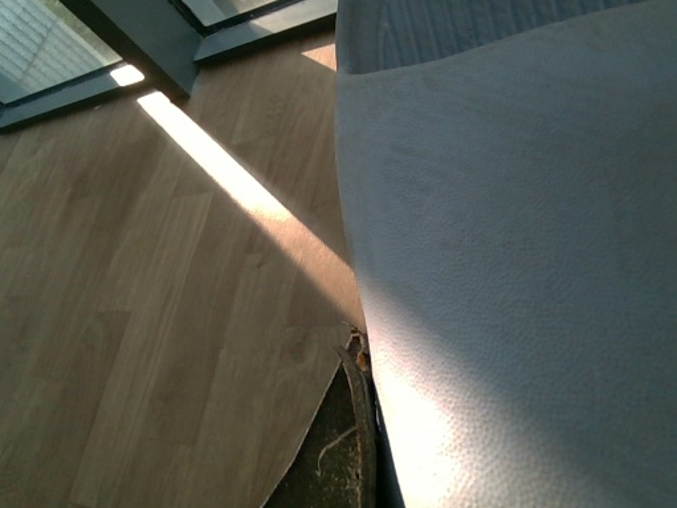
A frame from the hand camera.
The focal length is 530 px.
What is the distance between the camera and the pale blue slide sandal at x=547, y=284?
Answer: 2.7 inches
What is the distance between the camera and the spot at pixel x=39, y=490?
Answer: 36.3 inches
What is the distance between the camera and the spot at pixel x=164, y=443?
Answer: 32.7 inches
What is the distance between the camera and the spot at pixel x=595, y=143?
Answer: 3.0 inches
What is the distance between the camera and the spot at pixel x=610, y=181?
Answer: 2.9 inches
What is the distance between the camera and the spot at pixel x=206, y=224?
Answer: 40.4 inches
